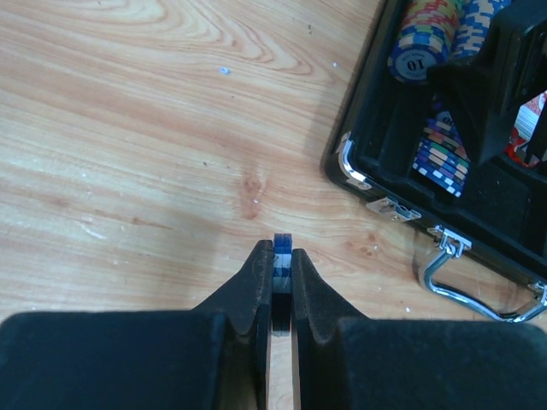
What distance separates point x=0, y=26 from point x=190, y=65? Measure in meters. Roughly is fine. Somewhere around 0.10m.
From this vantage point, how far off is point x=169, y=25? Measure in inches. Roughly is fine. About 9in from the camera.
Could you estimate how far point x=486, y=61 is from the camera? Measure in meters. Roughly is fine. Approximately 0.17m.
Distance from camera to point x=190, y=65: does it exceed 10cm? Yes
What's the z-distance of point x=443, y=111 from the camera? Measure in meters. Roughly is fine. About 0.25m from the camera.
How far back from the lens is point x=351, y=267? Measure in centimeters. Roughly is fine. Its depth is about 25cm.
